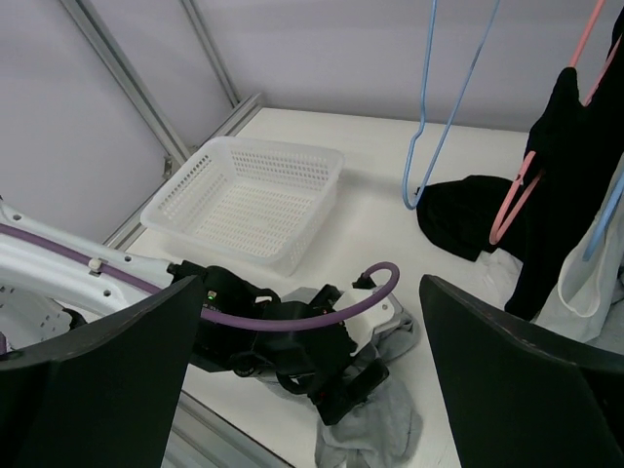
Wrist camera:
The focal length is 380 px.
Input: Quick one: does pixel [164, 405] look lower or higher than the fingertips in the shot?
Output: Pixel [164, 405] is lower in the shot.
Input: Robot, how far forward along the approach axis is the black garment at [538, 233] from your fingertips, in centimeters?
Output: Along where the gripper points, the separation between its tips and the black garment at [538, 233] is 15.0 cm.
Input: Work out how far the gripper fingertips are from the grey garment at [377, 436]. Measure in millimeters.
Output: The gap between the jaw tips and the grey garment at [377, 436] is about 371 mm.
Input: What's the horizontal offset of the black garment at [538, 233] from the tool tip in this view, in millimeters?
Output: The side-to-side move that centers the gripper on the black garment at [538, 233] is 215 mm to the right.
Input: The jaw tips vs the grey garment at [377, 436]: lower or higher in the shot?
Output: In the shot, the jaw tips appear higher than the grey garment at [377, 436].
